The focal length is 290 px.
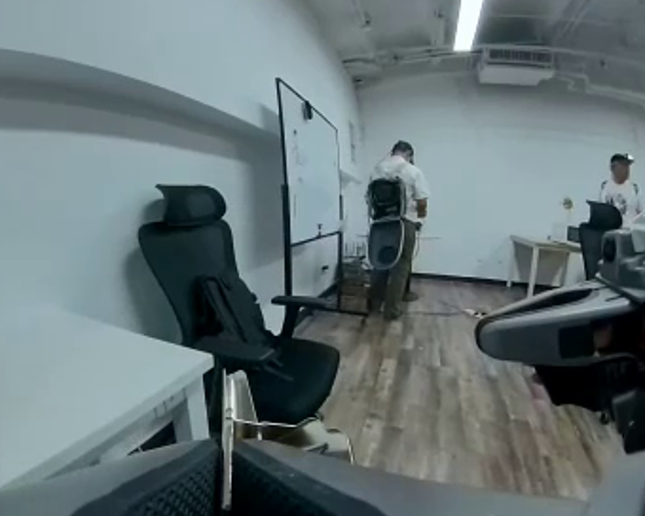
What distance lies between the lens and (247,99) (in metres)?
1.487

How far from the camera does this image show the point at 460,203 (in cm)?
478.1

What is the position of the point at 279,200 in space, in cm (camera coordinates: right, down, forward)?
(-32.1, -46.0, 227.1)

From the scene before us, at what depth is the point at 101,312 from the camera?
0.795m

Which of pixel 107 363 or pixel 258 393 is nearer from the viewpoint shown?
pixel 107 363

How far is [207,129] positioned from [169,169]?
15.01 inches

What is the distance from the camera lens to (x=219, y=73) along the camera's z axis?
1.238 meters

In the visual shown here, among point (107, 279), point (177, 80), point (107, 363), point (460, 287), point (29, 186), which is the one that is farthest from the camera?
point (460, 287)

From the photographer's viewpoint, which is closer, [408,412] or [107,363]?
[107,363]

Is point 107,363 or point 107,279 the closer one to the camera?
point 107,363

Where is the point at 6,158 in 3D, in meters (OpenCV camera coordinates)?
(-0.827, -0.333, 0.472)

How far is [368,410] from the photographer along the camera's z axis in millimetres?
1561

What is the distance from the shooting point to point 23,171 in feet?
1.726

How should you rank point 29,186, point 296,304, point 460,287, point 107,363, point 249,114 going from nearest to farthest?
point 107,363 < point 29,186 < point 296,304 < point 249,114 < point 460,287

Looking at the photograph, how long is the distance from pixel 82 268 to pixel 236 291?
0.620 m

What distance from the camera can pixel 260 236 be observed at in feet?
6.509

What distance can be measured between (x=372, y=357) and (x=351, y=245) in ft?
8.396

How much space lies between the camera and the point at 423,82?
4743 mm

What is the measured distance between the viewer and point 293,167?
1695 mm

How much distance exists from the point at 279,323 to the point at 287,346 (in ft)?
3.653

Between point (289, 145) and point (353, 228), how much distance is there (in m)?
3.148

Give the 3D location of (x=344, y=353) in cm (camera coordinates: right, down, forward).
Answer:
(19.5, 74.8, 226.0)

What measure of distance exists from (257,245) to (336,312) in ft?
5.144
